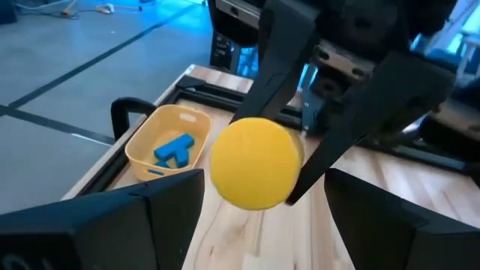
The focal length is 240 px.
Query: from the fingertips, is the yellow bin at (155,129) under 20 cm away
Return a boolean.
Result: False
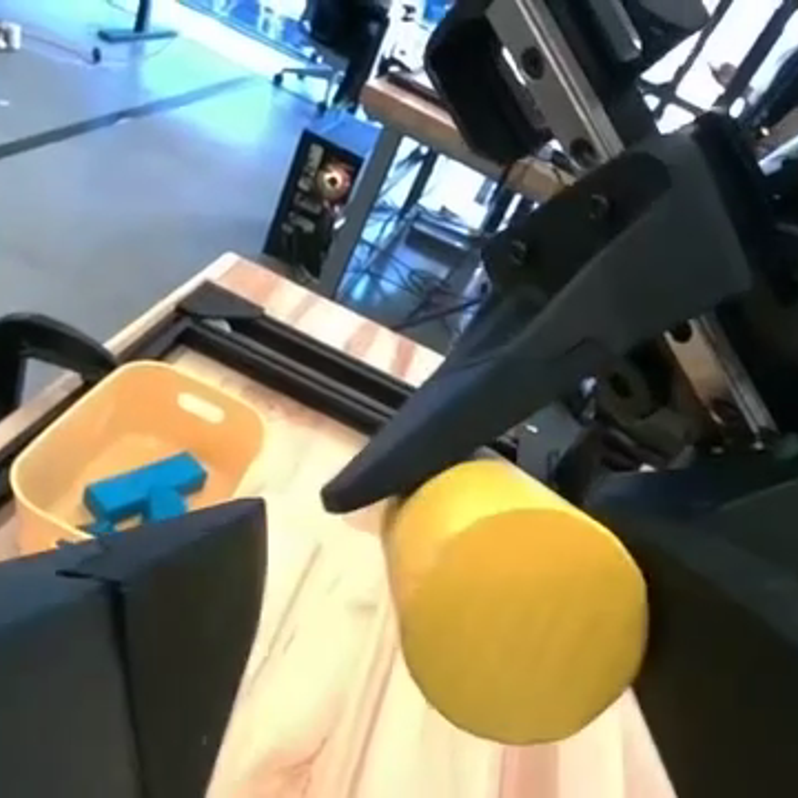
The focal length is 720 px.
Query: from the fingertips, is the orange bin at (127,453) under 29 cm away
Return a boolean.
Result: False
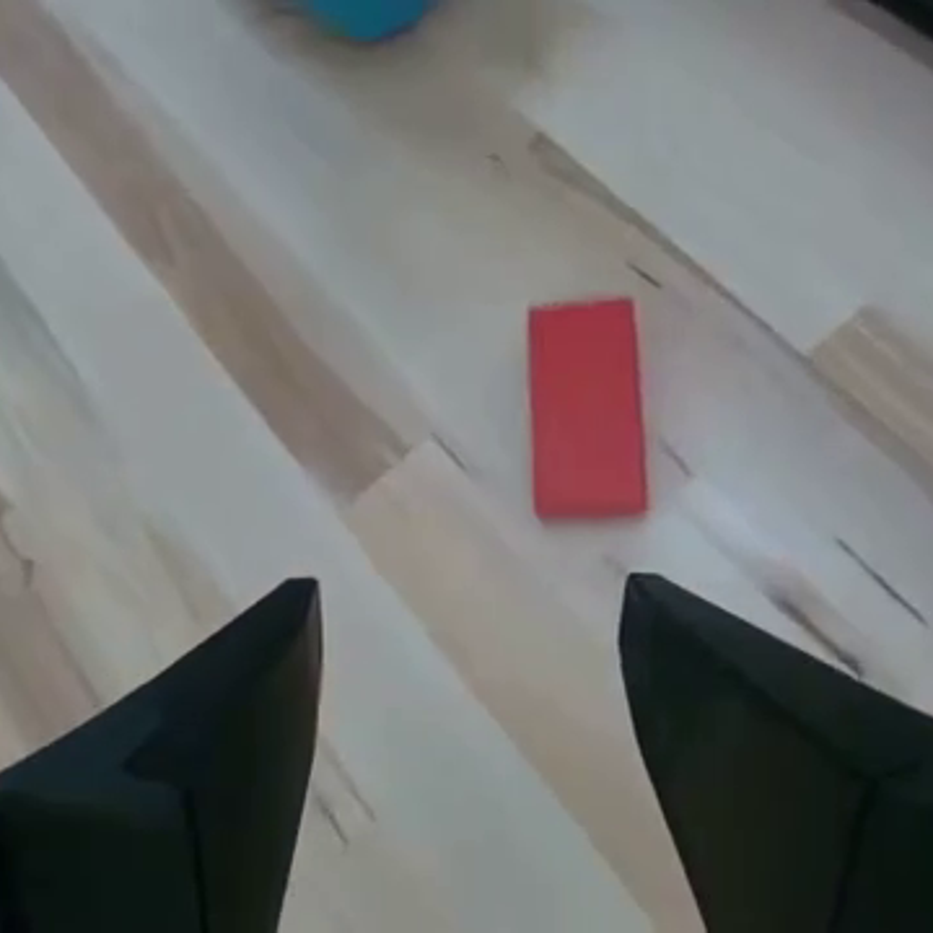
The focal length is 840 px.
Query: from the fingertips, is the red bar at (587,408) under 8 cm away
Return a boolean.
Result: False
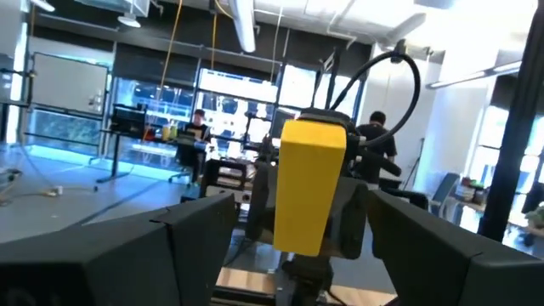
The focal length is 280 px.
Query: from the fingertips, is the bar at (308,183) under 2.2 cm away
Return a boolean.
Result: True
